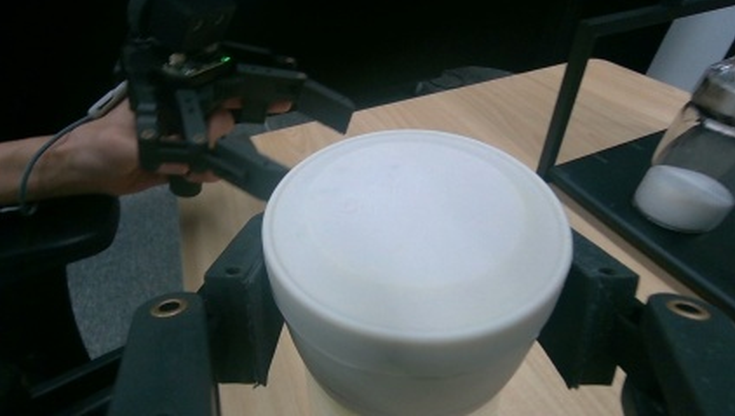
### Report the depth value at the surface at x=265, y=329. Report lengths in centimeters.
7.8

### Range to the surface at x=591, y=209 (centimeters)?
32.2

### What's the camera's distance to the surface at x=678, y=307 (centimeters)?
6.1

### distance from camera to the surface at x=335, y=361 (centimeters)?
6.2

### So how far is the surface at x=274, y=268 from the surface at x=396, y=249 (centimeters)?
2.1

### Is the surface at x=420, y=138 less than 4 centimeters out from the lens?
No

